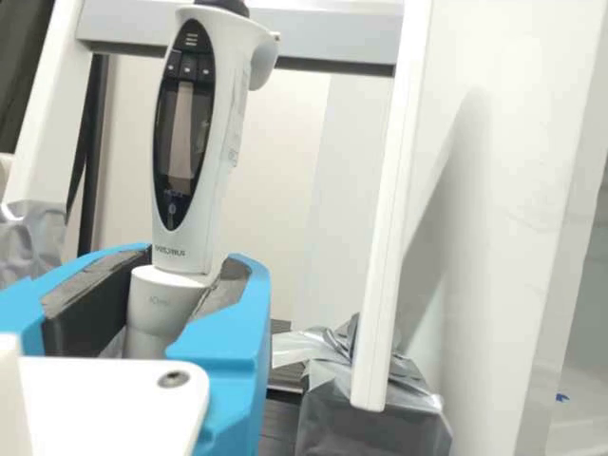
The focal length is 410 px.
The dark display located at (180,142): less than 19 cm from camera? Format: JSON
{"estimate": true}

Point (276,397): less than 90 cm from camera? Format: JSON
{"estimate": true}

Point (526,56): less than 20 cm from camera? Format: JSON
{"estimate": false}

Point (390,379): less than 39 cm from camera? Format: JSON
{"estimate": true}

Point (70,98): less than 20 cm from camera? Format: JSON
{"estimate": false}

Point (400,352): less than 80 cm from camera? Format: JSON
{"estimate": true}

